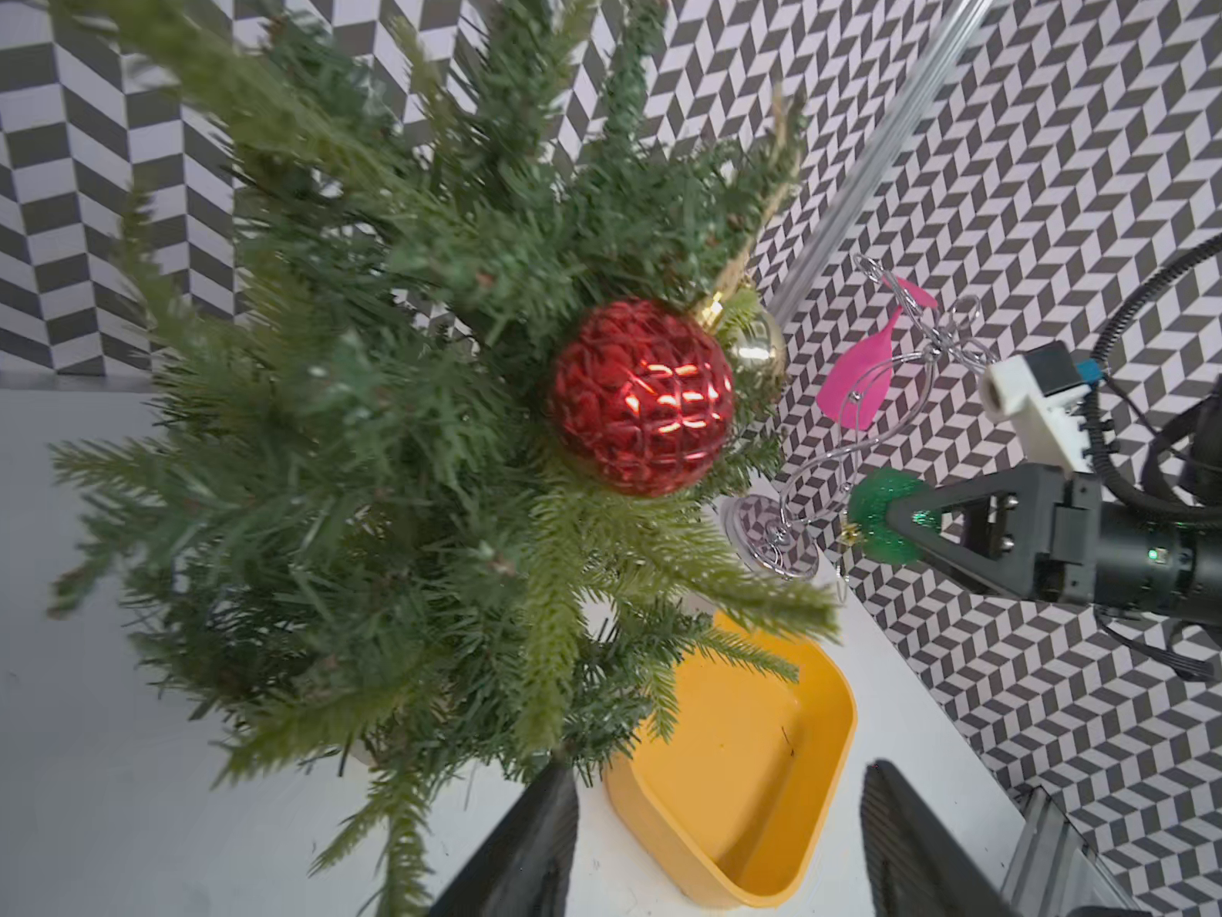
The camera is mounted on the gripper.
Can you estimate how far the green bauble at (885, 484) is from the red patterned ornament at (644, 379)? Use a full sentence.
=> Going straight from the red patterned ornament at (644, 379) to the green bauble at (885, 484) covers 21.2 centimetres.
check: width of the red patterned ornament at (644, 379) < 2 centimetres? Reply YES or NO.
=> NO.
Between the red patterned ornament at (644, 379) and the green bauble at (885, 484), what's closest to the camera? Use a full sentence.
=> In the comparison between the red patterned ornament at (644, 379) and the green bauble at (885, 484), the closer to the camera is the red patterned ornament.
